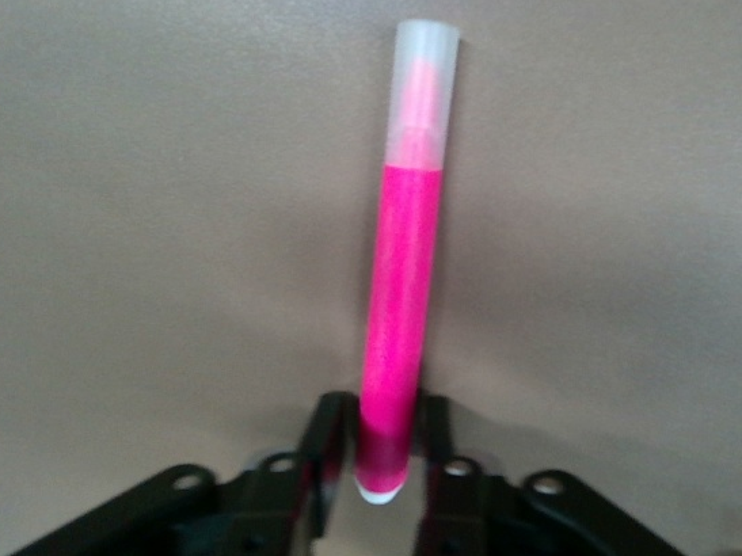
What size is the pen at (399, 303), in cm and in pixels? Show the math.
True size ≈ 13.2 cm
Edges: (379, 502), (429, 21)
Size in the image = √((429 − 379)² + (502 − 21)²) = 484 px
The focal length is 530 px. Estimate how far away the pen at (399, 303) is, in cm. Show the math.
Depth = focal length × true size / size in the image = 530 × 13.2 / 484 = 14.5 cm
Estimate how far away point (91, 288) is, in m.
0.156
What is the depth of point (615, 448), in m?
0.154
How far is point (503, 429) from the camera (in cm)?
15.5
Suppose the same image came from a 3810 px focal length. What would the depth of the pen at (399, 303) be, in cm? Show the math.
Depth = focal length × true size / size in the image = 3810 × 13.2 / 484 = 103.9 cm
